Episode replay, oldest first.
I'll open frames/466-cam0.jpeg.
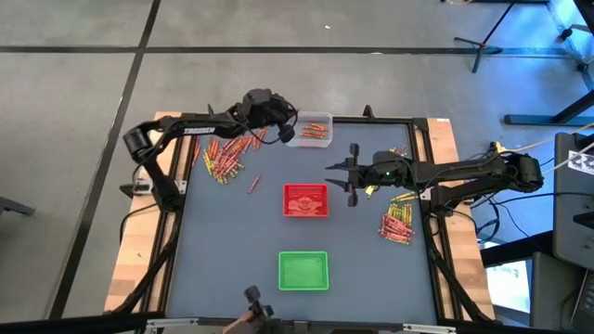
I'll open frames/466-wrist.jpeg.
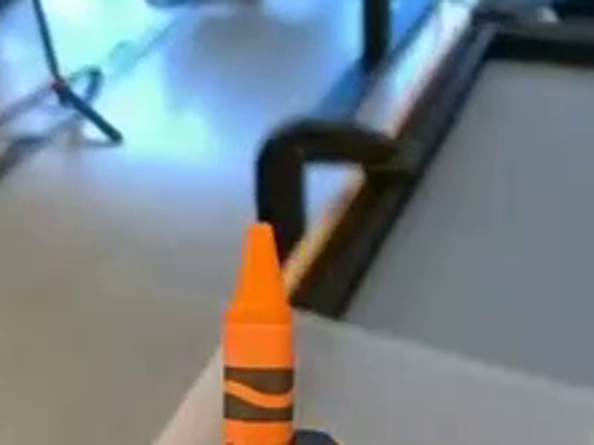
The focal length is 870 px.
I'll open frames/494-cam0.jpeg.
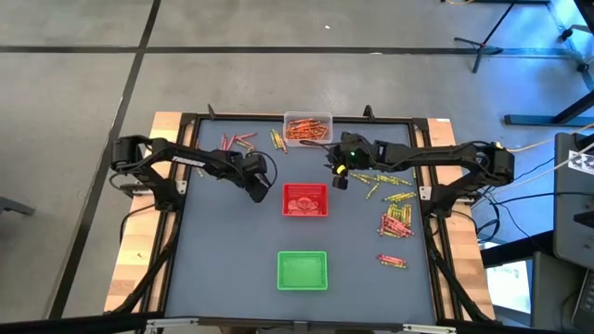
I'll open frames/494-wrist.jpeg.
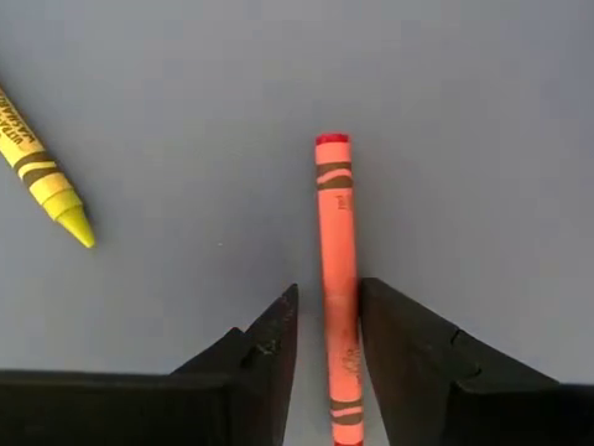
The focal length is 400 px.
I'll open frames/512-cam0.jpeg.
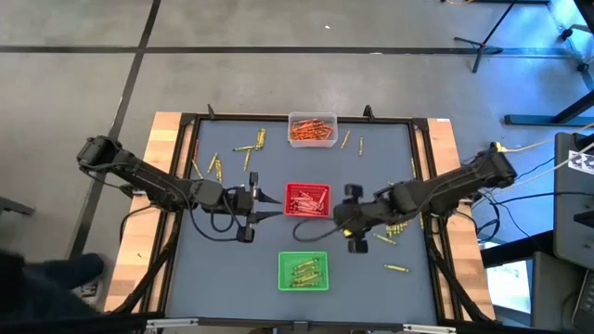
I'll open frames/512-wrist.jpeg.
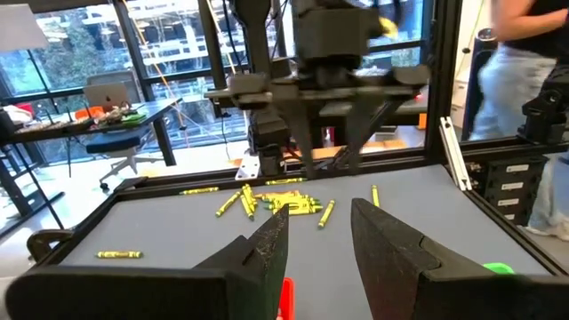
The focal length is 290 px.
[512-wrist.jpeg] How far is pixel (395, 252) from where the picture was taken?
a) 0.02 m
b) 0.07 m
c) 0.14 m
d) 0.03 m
b
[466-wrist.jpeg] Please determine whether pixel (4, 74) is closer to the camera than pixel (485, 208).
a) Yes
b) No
b
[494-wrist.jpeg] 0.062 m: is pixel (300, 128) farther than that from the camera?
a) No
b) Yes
b
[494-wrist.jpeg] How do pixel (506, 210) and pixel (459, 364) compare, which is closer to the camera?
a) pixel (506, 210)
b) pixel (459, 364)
b
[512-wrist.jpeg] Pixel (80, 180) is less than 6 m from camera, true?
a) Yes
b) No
a
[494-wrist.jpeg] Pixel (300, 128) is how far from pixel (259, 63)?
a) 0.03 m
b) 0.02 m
b
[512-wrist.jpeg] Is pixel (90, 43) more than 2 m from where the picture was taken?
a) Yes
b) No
a
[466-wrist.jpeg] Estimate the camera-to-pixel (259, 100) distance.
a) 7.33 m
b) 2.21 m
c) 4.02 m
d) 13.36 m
b
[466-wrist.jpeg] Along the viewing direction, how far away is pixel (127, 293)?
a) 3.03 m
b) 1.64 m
b
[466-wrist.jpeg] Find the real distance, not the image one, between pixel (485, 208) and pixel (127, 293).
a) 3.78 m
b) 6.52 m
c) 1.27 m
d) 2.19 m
c
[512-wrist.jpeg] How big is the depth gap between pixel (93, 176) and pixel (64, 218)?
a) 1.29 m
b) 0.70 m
b
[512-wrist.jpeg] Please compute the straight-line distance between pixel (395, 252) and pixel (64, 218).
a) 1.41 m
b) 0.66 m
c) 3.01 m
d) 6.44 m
c
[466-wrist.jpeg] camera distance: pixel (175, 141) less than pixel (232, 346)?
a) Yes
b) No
b
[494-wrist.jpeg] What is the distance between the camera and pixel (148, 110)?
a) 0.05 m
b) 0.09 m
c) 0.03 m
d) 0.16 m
b
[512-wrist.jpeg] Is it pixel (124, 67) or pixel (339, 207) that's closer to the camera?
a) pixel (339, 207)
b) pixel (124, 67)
a
